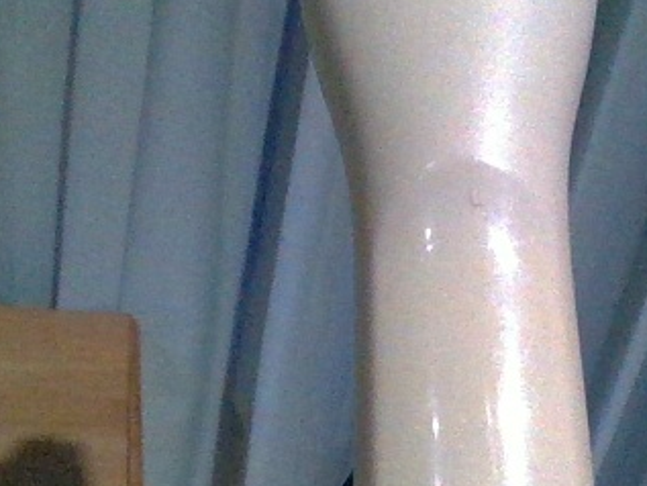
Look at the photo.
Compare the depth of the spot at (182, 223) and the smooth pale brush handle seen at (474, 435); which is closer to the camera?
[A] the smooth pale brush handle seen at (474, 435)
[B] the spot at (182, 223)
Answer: A
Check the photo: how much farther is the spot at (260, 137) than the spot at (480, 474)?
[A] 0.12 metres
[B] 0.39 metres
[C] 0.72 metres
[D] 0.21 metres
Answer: C
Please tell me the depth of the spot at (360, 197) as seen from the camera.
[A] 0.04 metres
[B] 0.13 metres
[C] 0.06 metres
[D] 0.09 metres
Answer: D
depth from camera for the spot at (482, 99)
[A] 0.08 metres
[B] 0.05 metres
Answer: A
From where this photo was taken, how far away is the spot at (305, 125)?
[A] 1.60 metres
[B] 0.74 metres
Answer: B
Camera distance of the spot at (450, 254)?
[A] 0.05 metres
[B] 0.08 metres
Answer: B
